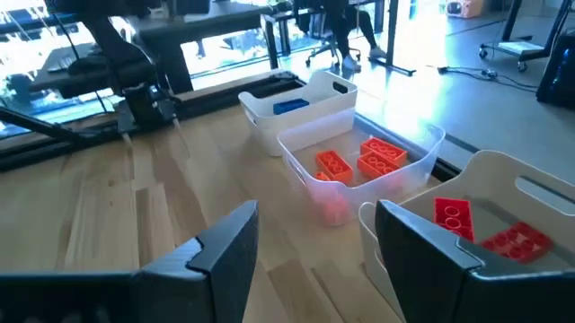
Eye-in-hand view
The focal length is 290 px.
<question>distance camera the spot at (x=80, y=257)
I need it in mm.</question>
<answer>about 368mm</answer>
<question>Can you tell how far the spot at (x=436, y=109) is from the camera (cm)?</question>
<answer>about 244.7cm</answer>
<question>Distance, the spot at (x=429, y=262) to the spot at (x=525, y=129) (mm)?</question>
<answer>about 2568mm</answer>
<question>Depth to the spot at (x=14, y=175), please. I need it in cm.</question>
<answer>about 55.0cm</answer>
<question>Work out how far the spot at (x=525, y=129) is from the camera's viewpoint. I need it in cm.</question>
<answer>about 205.3cm</answer>
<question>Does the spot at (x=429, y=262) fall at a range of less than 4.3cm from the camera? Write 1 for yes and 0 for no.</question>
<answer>0</answer>
